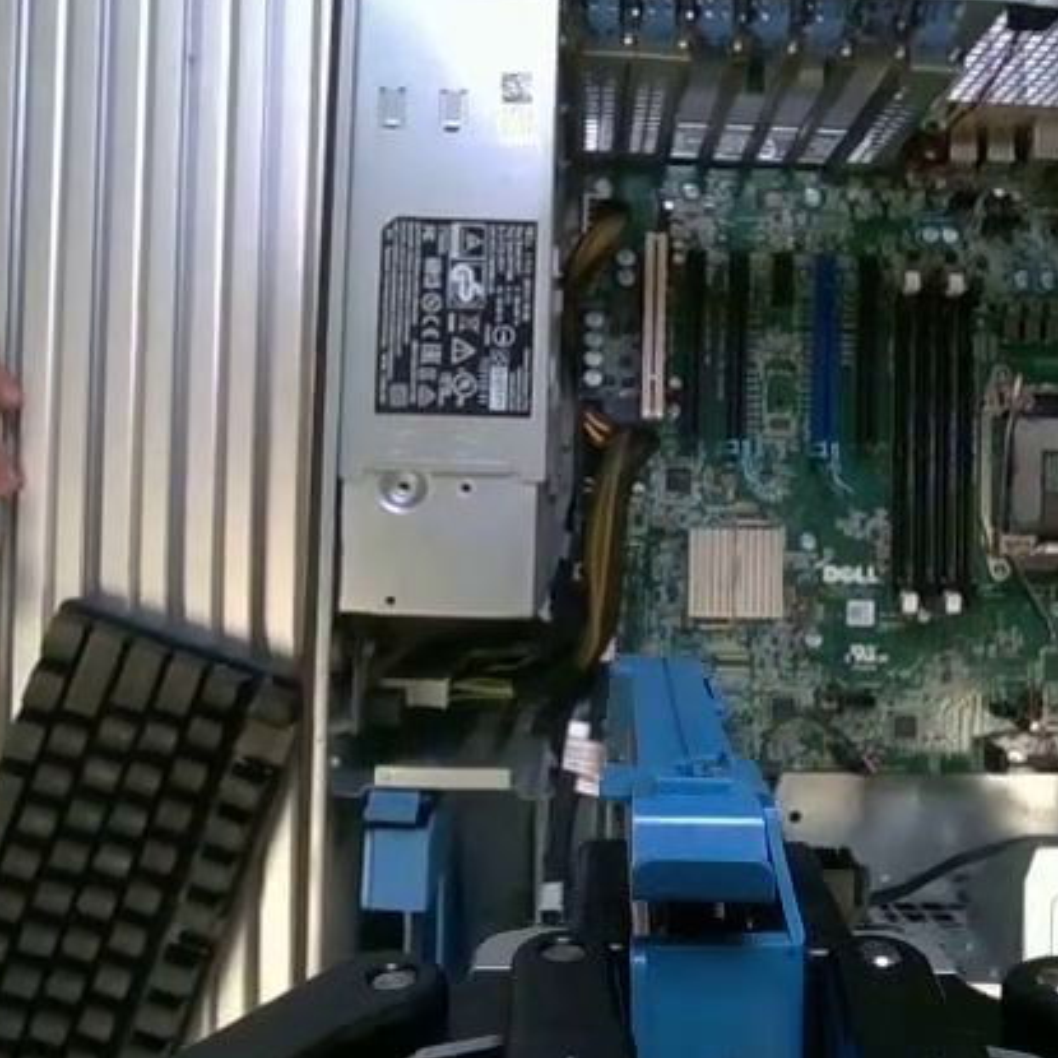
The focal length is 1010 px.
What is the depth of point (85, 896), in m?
0.440
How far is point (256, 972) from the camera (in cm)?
47.5
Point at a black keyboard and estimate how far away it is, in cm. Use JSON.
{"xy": [90, 906], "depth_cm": 44.0}
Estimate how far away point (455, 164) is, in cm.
32.6
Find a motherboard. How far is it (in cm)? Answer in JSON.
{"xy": [934, 506], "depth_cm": 47.5}
